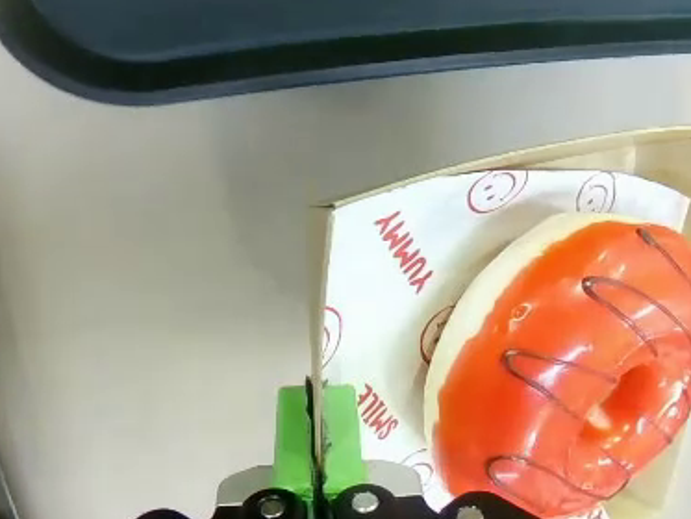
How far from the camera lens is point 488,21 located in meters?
0.305

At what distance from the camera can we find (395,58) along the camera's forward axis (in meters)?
0.294

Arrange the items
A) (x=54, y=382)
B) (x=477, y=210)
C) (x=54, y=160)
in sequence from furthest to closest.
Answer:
(x=54, y=382), (x=54, y=160), (x=477, y=210)

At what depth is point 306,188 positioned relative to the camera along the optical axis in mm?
322

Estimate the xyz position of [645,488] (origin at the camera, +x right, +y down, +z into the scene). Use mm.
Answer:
(96, 73, 191)

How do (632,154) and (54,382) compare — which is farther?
(54,382)

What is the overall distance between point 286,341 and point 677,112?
0.246 meters

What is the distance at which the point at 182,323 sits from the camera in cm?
33.4

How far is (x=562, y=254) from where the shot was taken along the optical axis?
0.479ft

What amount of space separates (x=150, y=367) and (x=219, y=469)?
0.241ft

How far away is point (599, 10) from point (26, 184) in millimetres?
301

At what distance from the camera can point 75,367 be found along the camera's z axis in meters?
0.335

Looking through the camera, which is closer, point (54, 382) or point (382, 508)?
point (382, 508)

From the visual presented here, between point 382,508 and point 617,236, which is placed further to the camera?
point 617,236

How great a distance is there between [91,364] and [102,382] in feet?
0.040

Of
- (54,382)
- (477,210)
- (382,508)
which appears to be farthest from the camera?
(54,382)

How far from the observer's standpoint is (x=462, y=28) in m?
0.304

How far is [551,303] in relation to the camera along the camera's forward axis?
0.477ft

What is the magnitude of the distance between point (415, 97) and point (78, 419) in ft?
0.814

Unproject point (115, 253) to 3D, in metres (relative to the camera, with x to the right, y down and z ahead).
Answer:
(-0.114, -0.002, 0.320)

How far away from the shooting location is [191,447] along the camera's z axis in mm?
357

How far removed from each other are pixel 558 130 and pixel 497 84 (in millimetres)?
41

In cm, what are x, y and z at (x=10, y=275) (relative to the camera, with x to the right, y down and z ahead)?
(-17.2, 1.0, 31.7)
